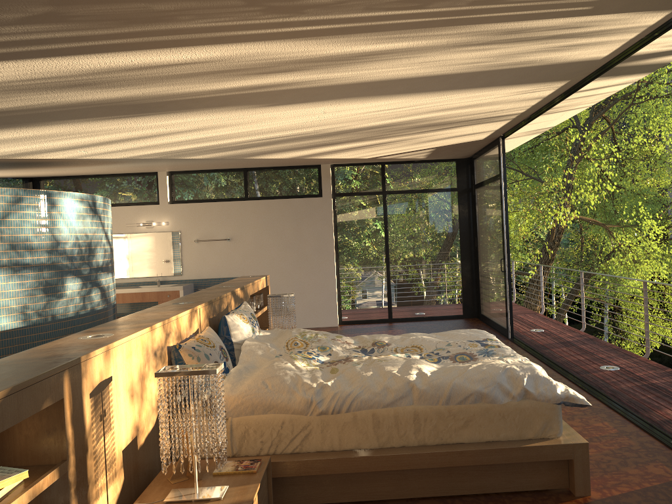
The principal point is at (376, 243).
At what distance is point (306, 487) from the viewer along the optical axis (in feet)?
9.63

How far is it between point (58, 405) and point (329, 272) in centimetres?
692

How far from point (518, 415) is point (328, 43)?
2031 millimetres

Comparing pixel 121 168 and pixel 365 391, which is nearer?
pixel 365 391

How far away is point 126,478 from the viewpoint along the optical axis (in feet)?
7.87

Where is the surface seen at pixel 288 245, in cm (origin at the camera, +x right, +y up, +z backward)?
(-134, -3, -881)

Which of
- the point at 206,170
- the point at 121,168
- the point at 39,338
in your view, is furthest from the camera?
the point at 206,170

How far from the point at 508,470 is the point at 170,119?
258 cm

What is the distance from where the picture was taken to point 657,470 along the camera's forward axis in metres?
3.16

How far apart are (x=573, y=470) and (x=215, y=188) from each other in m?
7.14

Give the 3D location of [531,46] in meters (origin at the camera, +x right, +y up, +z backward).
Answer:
(0.85, 1.09, -3.20)

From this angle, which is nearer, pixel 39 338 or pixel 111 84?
pixel 111 84

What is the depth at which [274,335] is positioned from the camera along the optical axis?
14.2ft

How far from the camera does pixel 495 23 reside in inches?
105

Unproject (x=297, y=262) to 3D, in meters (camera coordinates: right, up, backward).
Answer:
(-1.20, -0.30, -8.82)

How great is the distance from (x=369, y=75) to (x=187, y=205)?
6.32m

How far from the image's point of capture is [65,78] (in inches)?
88.6

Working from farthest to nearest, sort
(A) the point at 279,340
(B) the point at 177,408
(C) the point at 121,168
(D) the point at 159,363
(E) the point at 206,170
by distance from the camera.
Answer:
(E) the point at 206,170, (C) the point at 121,168, (A) the point at 279,340, (D) the point at 159,363, (B) the point at 177,408

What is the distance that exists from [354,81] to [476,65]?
747 mm

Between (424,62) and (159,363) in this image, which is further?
(424,62)

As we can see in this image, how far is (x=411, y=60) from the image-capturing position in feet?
9.83

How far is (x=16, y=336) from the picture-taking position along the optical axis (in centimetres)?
335

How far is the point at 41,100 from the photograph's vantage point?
2439mm
